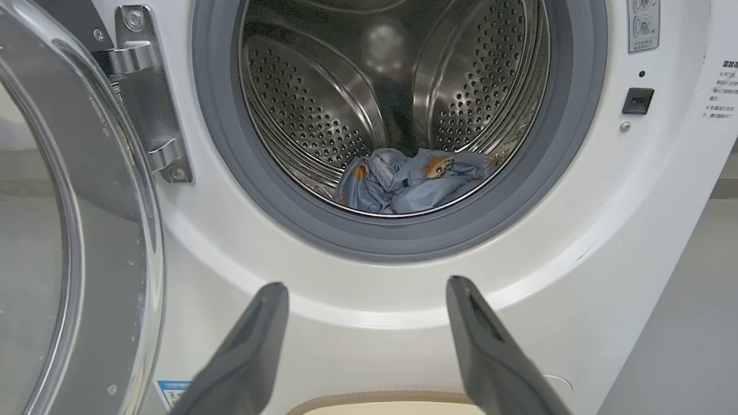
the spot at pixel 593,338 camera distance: 457 mm
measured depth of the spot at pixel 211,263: 399 mm
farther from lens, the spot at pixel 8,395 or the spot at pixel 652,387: the spot at pixel 652,387
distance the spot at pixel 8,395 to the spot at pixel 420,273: 332 mm
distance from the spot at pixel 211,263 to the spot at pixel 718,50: 467 mm
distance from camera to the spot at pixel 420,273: 423 mm
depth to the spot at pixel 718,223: 966 mm
